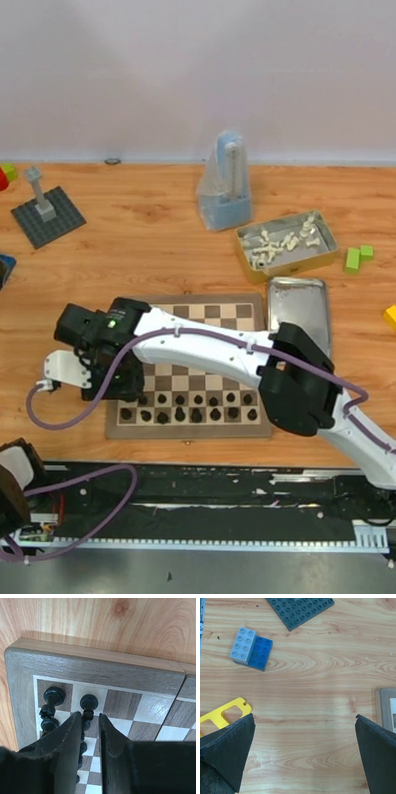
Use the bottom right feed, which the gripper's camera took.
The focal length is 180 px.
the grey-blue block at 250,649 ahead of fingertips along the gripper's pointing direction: 0.20 metres
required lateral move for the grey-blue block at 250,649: Left
